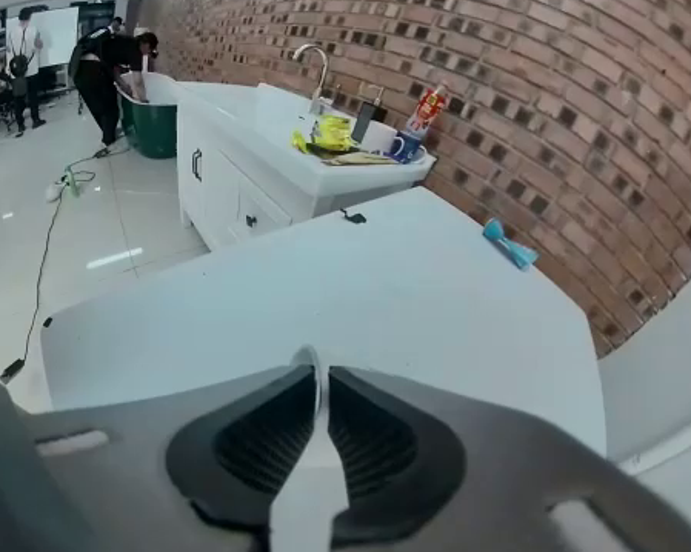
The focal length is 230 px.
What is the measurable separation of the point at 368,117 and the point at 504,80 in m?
0.41

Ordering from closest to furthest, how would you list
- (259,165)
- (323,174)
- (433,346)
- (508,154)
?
(433,346) → (323,174) → (259,165) → (508,154)

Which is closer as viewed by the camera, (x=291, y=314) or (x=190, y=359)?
(x=190, y=359)

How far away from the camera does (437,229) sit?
18.47 inches

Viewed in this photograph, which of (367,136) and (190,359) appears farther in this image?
(367,136)

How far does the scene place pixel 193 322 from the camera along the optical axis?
0.18 m

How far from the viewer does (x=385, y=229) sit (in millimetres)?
391

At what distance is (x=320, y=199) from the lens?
409mm

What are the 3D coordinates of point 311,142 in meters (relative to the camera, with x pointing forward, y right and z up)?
(0.506, -0.079, 0.325)

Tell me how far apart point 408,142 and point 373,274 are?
479 mm

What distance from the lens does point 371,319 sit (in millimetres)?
254

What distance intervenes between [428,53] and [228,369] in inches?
35.26

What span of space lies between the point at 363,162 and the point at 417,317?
346 millimetres

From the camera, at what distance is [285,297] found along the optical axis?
23.0cm

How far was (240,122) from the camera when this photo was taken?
0.43 meters

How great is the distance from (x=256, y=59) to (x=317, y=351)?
59.09 inches

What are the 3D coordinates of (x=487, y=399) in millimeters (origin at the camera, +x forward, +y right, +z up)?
(233, 159, -140)

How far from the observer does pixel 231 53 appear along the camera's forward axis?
985 mm

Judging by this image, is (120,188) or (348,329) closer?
(348,329)

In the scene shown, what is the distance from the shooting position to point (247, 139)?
0.44m

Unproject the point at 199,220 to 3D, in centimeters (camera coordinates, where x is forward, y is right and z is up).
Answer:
(92.5, -66.8, 24.3)

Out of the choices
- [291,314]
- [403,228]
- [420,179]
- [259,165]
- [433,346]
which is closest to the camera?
[291,314]

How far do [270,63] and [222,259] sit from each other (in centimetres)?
126.2
